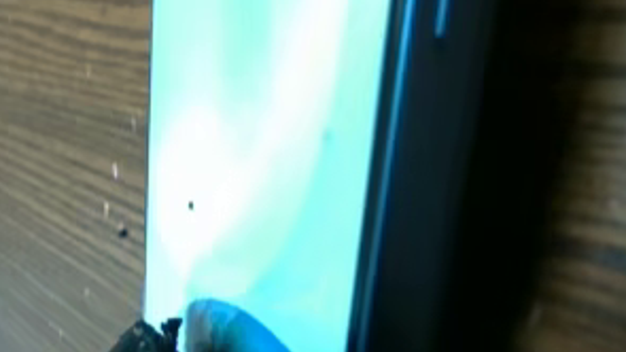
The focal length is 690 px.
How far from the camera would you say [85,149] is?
154 mm

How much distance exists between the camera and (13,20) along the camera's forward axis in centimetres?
17.0

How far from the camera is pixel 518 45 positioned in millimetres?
77

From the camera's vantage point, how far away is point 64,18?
0.494 feet

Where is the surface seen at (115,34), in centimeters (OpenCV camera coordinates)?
(-4.0, -2.9, 13.6)

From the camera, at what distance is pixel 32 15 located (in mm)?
162

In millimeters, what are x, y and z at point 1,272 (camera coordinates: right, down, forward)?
(-96, 30, 210)

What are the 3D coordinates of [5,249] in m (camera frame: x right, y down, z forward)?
(-0.092, 0.022, 0.203)

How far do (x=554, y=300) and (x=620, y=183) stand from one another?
0.016 m

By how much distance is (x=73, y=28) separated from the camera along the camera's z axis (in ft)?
0.487

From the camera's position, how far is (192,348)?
0.346 ft

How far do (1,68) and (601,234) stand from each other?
0.162 meters

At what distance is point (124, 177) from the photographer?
144 millimetres

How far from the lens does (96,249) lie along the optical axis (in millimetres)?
159
